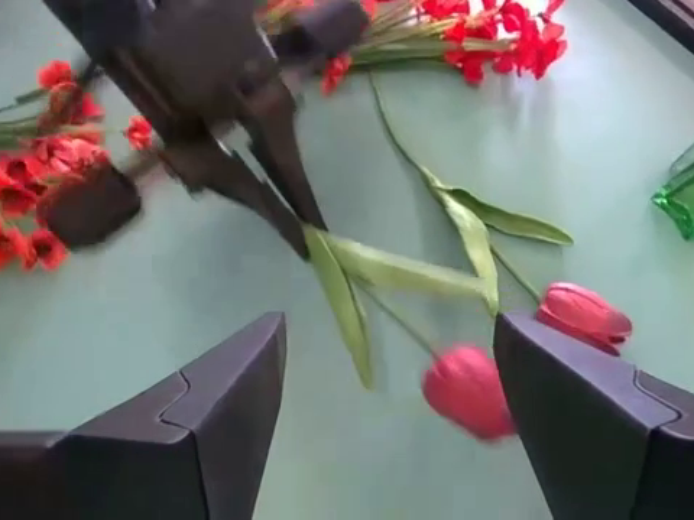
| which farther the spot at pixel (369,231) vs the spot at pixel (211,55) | The spot at pixel (369,231) |
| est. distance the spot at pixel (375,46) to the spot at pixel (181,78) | 8 inches |
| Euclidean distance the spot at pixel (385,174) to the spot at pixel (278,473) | 8 inches |
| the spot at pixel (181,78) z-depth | 8 inches |
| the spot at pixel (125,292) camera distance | 12 inches |
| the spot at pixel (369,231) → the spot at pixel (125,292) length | 6 inches |
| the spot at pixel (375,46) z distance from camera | 14 inches |
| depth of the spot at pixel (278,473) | 10 inches |
